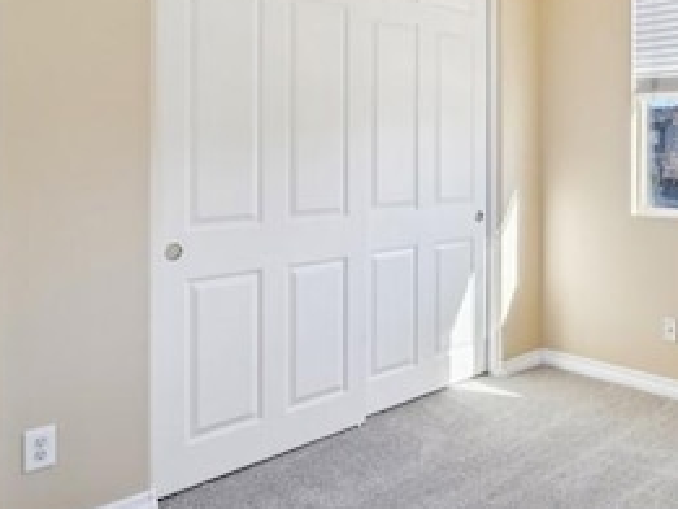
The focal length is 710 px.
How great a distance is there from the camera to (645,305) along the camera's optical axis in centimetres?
356

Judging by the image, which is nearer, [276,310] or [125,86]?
[125,86]

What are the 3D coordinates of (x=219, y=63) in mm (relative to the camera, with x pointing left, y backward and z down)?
(438, -2849, -748)

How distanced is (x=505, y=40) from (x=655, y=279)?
1.54 metres

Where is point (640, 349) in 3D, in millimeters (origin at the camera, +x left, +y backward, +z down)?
(-1593, -3627, 509)

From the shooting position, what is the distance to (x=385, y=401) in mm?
3631

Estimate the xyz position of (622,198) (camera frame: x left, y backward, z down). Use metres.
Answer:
(-1.52, -3.61, -0.29)

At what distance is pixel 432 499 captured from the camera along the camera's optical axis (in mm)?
2758

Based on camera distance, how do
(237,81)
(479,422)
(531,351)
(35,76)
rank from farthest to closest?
(531,351), (479,422), (237,81), (35,76)

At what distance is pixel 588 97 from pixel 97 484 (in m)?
2.82

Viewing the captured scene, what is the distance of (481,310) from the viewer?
158 inches

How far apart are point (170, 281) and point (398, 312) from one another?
1.20 m

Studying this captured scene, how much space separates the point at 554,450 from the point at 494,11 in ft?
7.46

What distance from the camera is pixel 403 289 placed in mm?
3644

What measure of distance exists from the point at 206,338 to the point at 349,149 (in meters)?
0.98

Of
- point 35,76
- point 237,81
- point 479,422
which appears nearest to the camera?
point 35,76

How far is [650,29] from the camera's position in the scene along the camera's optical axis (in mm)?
3347

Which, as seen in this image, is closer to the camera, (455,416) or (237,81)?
(237,81)

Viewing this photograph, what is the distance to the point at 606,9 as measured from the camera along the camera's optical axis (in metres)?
3.54

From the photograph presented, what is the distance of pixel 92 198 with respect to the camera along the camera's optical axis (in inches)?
102

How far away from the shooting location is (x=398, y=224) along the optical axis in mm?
3566

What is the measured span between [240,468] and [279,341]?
0.49 metres

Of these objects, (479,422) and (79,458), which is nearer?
(79,458)
